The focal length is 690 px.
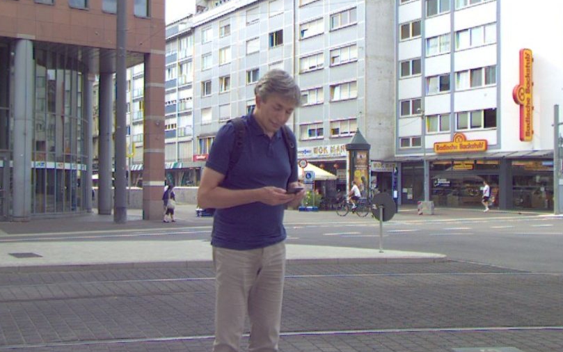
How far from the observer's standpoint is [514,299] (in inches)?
354

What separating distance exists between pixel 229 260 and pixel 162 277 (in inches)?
296

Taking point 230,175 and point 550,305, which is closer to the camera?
point 230,175

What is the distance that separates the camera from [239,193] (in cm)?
344

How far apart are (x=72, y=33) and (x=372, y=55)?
31493 millimetres

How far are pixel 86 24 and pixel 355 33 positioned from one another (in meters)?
30.5

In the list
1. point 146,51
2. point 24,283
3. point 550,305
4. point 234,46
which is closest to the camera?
point 550,305

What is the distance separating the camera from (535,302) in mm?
8830

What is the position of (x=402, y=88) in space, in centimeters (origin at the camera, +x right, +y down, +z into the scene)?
(928, -653, 5406)

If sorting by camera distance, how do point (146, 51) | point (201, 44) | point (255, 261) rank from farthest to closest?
point (201, 44)
point (146, 51)
point (255, 261)

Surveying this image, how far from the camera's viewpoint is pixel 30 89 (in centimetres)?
2727

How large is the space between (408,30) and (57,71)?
32.4 meters

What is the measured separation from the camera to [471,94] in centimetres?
4889

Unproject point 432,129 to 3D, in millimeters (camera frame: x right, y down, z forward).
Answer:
(11040, -3306, 51709)

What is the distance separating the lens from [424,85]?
5288 cm

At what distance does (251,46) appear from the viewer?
65.6 metres

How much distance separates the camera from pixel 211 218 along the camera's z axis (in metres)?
3.56

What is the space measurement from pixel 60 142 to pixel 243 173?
88.3 ft

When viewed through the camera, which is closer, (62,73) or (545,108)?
(62,73)

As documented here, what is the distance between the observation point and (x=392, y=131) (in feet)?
180

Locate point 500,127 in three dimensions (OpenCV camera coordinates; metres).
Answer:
(14.44, -3.08, 47.00)

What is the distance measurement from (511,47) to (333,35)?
1474 cm

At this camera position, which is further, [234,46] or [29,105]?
[234,46]
